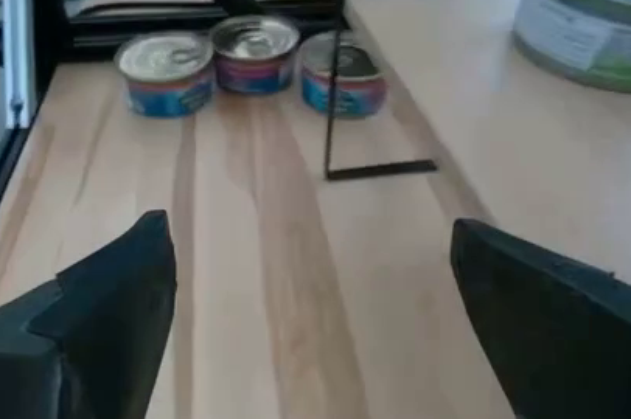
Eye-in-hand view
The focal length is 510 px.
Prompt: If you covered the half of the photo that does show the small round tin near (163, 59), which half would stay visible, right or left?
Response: Right

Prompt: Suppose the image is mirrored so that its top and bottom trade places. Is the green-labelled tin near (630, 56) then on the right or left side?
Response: Right

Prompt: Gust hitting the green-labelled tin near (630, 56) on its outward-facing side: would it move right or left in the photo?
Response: Left

